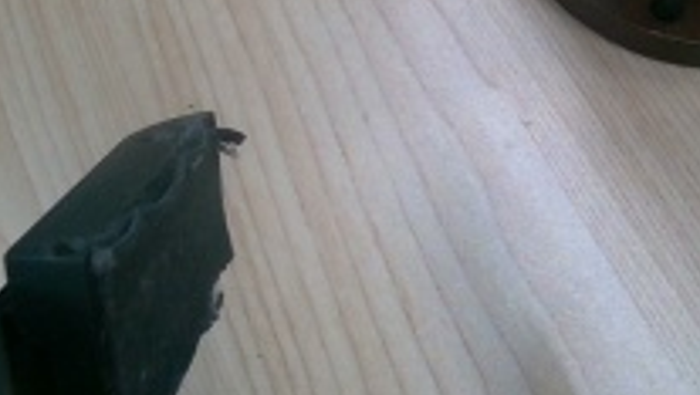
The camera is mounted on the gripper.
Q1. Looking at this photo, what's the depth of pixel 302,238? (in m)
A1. Somewhere near 0.180 m.

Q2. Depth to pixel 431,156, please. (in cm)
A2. The depth is 18.4 cm.

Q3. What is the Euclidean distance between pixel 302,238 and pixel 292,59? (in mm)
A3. Approximately 51 mm.

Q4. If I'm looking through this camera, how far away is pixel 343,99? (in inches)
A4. That's 7.6 in.

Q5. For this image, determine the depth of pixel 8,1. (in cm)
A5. Its depth is about 21.5 cm.

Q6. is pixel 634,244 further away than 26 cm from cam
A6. No.

